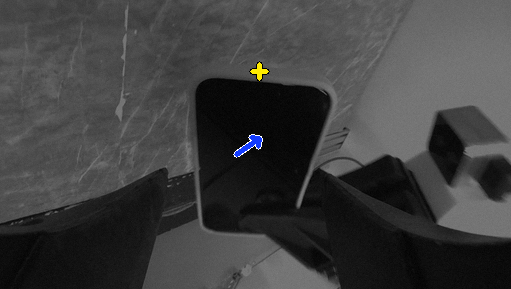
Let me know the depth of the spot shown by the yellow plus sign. Roughly 121 mm.
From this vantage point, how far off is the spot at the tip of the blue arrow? The spot at the tip of the blue arrow sits about 144 mm away.
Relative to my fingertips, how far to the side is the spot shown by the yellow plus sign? 8 mm to the right or so.
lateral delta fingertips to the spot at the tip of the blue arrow Should be 8 mm to the right.
